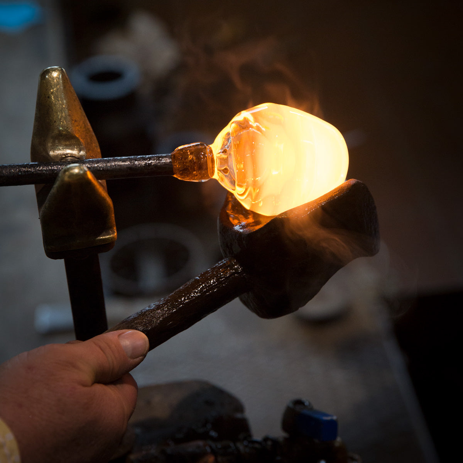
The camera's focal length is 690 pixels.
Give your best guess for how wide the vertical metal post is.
About 0.027 metres across.
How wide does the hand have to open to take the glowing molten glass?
I'd put it at 0.090 metres.
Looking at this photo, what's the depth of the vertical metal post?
Its depth is about 0.573 metres.
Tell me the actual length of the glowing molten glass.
Around 0.142 metres, longest side.
